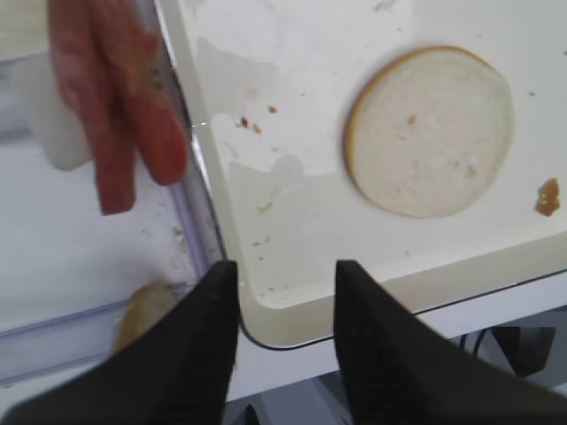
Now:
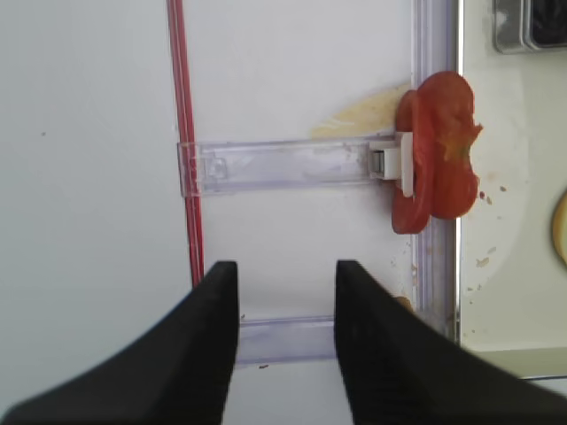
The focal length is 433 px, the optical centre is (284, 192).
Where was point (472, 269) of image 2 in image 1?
[255, 219]
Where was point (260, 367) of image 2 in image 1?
[4, 388]
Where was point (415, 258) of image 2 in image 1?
[176, 220]
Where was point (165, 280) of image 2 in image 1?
out of view
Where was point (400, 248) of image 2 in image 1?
[151, 211]
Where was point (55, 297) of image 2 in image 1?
out of view
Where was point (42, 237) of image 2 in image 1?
out of view
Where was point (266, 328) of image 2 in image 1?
out of view
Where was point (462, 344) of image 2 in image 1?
[259, 306]
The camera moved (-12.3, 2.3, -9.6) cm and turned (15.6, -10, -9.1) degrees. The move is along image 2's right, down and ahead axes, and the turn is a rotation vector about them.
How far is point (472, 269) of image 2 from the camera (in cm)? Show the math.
In image 1: (255, 219)
Lens distortion: small
Without the rotation = (255, 219) rotated by (-15.6, 10, 9.1) degrees = (317, 343)
Disparity in x = 317 - 472 = -155 px
Pixels from centre = 317 - 284 = 33 px
Depth = (focal length · move right - pixels from centre · move ahead) / disparity = (433 · (-12.3) - 33 · (-9.6)) / (-155) = (-5325.9 - (-316.8)) / (-155) = -5009.1 / (-155) = 32.3 cm
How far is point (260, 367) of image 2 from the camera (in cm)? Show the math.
In image 1: (4, 388)
Lens distortion: small
Without the rotation = (4, 388) rotated by (-15.6, 10, 9.1) degrees = (31, 475)
Disparity in x = 31 - 260 = -229 px
Pixels from centre = 31 - 284 = -253 px
Depth = (focal length · move right - pixels from centre · move ahead) / disparity = (433 · (-12.3) - (-253) · (-9.6)) / (-229) = (-5325.9 - 2428.8) / (-229) = -7754.7 / (-229) = 33.9 cm
